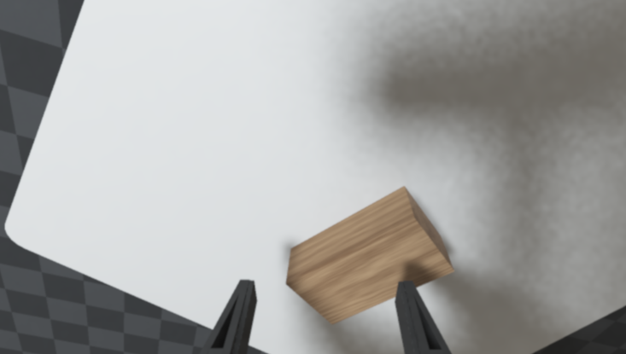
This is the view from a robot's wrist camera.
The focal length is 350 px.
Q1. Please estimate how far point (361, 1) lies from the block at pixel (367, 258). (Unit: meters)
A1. Straight line: 0.099 meters.

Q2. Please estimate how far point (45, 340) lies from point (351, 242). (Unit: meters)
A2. Straight line: 0.223 meters.

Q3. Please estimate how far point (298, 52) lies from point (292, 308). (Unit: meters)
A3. Straight line: 0.145 meters.

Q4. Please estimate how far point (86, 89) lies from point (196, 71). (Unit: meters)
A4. Straight line: 0.045 meters.

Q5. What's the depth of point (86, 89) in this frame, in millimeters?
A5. It's 140 millimeters away.

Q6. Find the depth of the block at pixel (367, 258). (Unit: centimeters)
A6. Its depth is about 14.7 centimeters.

